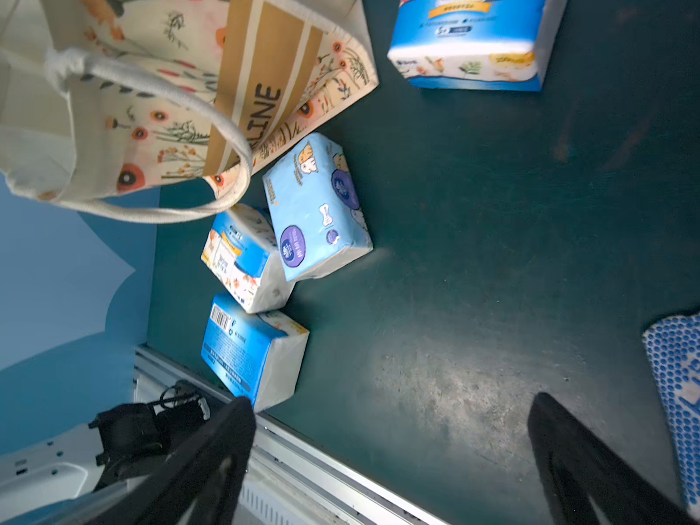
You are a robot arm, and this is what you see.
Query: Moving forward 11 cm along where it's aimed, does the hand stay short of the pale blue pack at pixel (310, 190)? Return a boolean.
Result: true
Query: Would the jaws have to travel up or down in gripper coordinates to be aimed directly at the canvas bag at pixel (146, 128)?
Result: up
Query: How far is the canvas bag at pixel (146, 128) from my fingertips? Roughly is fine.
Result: ~32 cm
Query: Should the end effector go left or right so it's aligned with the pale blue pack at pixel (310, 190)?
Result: left
